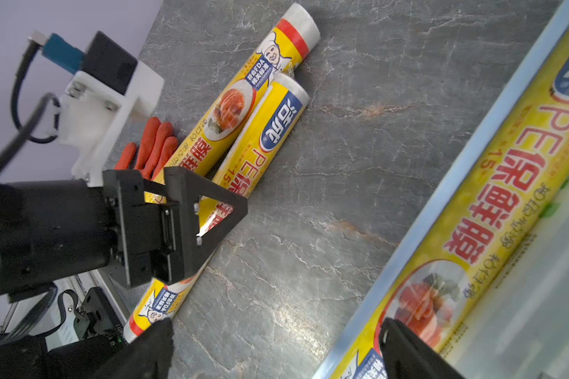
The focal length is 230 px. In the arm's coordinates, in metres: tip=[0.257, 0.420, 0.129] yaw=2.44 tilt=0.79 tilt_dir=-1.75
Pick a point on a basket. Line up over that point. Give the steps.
Basket: at (530, 306)
Spot straight below the gripper: (336, 296)
Error right in the image ≈ 0.105 m
Error up in the image ≈ 0.009 m, after correcting for the viewing angle (in raw pixels, the point is below the landing spot)
Image right, in the arm's axes = (cos(yaw), sin(yaw)) = (cos(2.44), sin(2.44)) = (-0.764, 0.645)
Image up, in the arm's axes = (-sin(yaw), cos(yaw)) = (-0.645, -0.764)
Move = error right · image right + error up · image up = 0.105 · (-0.764, 0.645) + 0.009 · (-0.645, -0.764) = (-0.086, 0.061) m
Goal = tip + move = (0.257, 0.420) + (-0.086, 0.061) = (0.171, 0.481) m
Length of the move = √((-0.086)² + 0.061²) = 0.105 m
Already lined up (within 0.02 m)? 0.105 ≥ 0.02, so no
